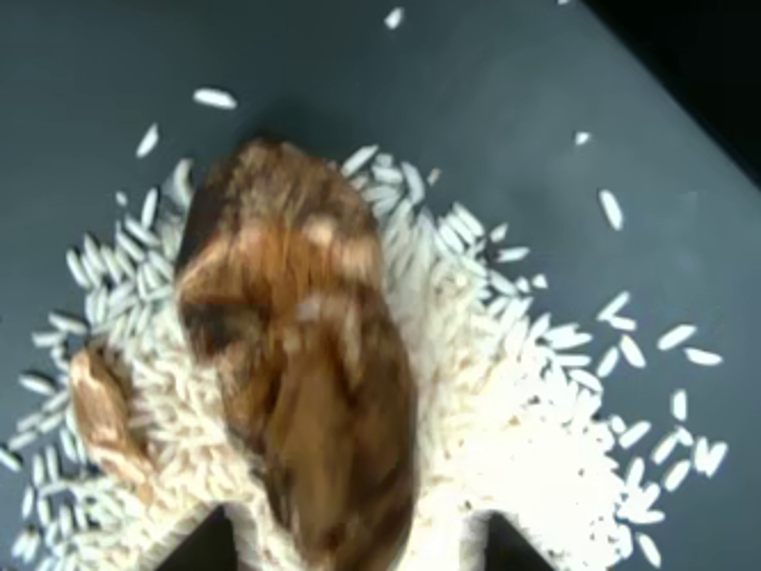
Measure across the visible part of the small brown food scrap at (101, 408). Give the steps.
Physical size ≈ 2.4 cm
Opposite edges: (83, 349), (123, 478)
Size in the image = sqrt((123 - 83)^2 + (478 - 349)^2) = 135 px
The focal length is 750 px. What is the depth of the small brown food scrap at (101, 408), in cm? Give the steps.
Distance from the camera = focal length * physical size / size in the image = 750 * 2.4 / 135 = 13.3 cm
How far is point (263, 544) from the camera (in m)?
0.13
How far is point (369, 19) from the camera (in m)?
0.11
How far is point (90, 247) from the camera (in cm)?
12.3
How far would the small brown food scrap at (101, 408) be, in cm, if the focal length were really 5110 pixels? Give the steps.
Distance from the camera = focal length * physical size / size in the image = 5110 * 2.4 / 135 = 90.8 cm
